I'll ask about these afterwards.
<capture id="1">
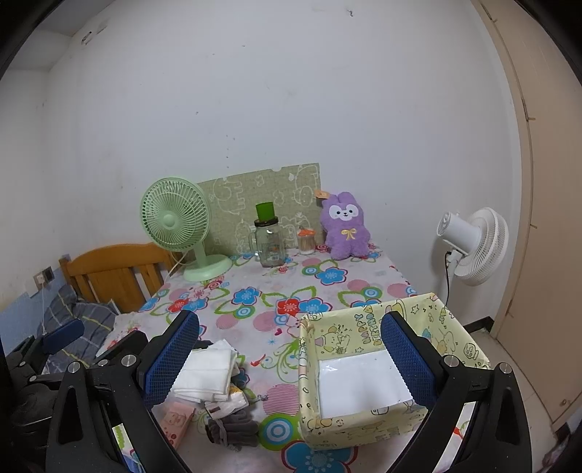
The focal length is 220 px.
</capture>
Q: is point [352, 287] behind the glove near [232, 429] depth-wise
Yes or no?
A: Yes.
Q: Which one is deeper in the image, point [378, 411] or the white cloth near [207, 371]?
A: The white cloth near [207, 371].
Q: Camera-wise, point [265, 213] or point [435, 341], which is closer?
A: Point [435, 341].
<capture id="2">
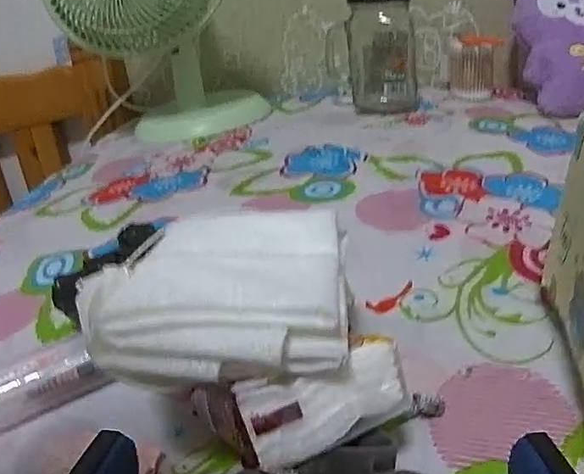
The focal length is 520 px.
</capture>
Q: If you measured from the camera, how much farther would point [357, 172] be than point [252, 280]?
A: 273 mm.
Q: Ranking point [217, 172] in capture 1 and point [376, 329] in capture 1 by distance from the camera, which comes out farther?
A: Point [217, 172] in capture 1.
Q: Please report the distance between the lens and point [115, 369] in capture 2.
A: 135 mm.
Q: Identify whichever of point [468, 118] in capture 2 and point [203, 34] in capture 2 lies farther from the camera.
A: Point [203, 34] in capture 2.
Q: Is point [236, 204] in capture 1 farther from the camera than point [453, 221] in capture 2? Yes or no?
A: Yes.
